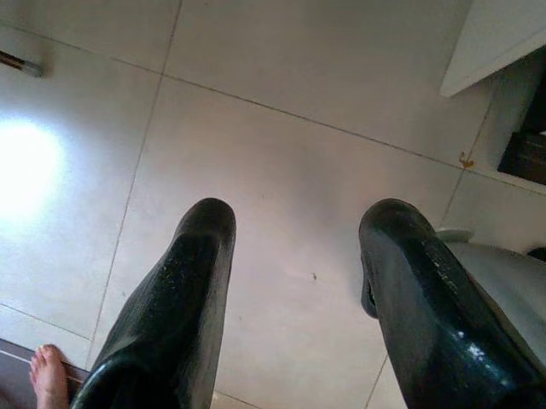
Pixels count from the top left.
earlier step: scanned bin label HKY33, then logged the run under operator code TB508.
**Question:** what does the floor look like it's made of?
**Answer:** it looks like it's made of pale, slightly shiny tiles.

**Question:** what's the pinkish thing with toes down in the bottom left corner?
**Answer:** it's a person's bare foot.

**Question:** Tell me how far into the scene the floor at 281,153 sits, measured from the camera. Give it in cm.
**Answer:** I'd say 62.3 centimetres.

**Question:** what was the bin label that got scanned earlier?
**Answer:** the bin label was HKY33.

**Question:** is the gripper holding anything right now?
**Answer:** no, nothing

